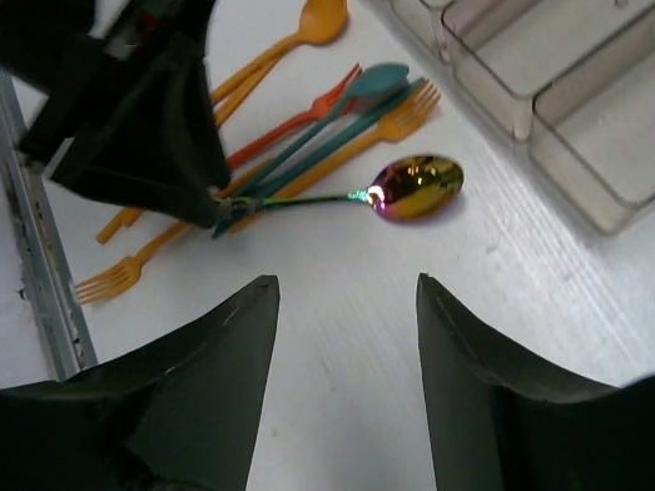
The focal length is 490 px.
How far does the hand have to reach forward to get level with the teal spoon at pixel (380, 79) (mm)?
Roughly 201 millimeters
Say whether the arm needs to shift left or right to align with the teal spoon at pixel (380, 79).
Right
